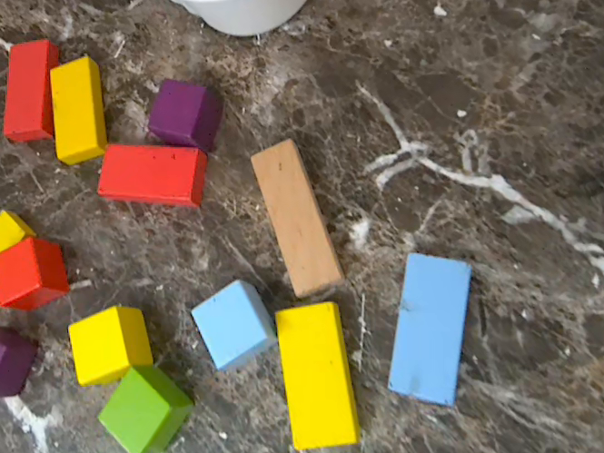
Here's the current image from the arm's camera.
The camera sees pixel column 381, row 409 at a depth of 30.8cm.
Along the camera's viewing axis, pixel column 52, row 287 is 33.8cm out.
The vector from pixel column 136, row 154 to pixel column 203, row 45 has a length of 7.8cm.
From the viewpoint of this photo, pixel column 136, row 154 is 34.5cm away.
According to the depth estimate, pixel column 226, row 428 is 32.1cm from the camera.
